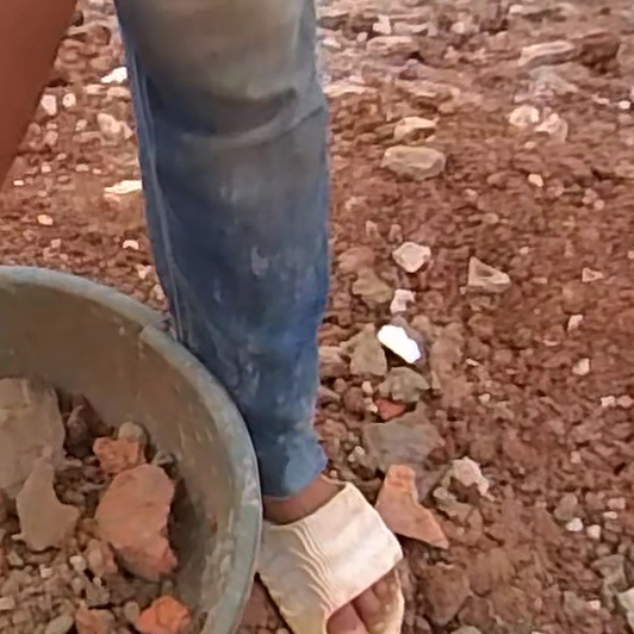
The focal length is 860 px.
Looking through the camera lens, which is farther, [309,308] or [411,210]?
[411,210]

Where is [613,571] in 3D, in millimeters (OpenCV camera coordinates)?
(300, 265, 902)

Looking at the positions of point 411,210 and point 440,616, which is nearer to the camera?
point 440,616

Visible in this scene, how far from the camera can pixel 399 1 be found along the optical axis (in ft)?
6.707

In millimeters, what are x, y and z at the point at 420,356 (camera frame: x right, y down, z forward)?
(114, 51, 1020)

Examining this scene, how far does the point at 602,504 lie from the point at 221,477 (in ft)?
1.556

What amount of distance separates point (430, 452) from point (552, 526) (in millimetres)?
153

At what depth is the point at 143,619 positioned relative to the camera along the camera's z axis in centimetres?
64.1

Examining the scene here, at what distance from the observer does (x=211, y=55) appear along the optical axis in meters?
0.496

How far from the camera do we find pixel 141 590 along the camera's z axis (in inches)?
26.71

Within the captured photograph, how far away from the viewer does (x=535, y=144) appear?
140.9 centimetres

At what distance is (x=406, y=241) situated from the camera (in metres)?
1.169

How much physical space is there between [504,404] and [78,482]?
50.4 cm

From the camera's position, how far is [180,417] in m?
0.730

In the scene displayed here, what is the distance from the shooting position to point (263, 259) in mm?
612

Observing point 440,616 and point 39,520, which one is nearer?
point 39,520

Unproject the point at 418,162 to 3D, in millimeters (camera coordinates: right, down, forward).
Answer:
(133, -205, 1274)

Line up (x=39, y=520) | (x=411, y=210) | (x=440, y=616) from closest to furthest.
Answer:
(x=39, y=520), (x=440, y=616), (x=411, y=210)

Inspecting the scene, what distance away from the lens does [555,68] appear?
176.2 centimetres

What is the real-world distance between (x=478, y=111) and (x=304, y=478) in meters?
0.922

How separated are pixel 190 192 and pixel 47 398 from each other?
11.39 inches

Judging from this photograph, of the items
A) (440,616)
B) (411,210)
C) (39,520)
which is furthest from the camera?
(411,210)

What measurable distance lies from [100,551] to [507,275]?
680mm
